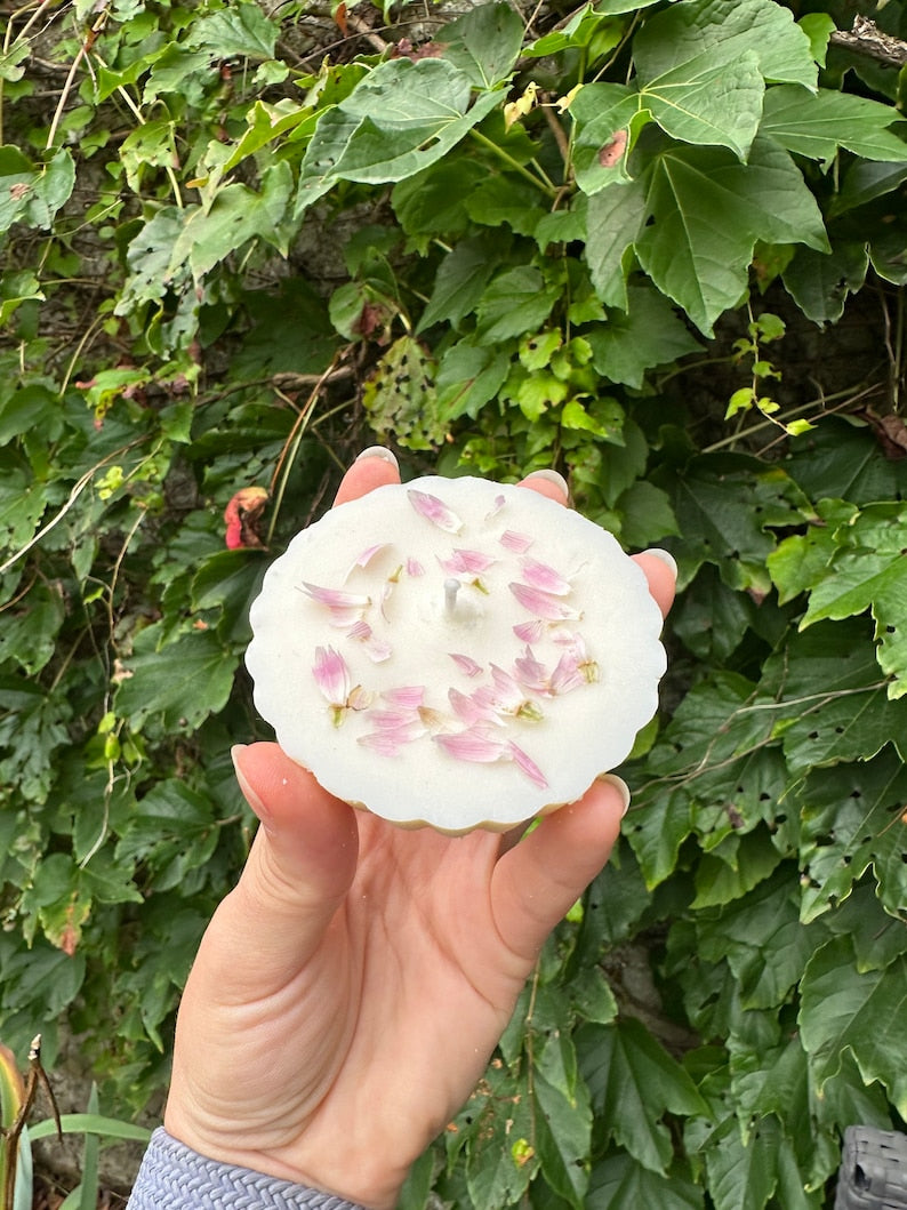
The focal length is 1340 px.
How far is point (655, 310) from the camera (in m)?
0.35
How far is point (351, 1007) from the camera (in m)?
0.30
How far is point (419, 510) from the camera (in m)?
0.29
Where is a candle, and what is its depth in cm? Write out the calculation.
Location: (457, 651)
Edges: (250, 643), (664, 662)
Apparent size = sqrt((664 - 250)^2 + (662 - 643)^2) = 414 px
True size ≈ 8.5 cm
Distance = focal length * true size / apparent size = 1340 * 8.5 / 414 = 27.5 cm
